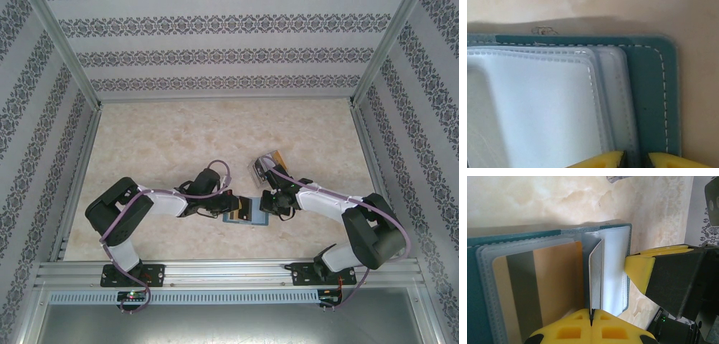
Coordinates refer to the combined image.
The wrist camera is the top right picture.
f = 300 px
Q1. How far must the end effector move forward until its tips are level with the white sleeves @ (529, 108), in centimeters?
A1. 0.9

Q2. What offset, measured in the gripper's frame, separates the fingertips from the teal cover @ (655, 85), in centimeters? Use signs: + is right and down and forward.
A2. 0.5, -2.7, 0.2

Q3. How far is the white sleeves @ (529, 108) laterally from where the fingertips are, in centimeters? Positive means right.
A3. -3.5

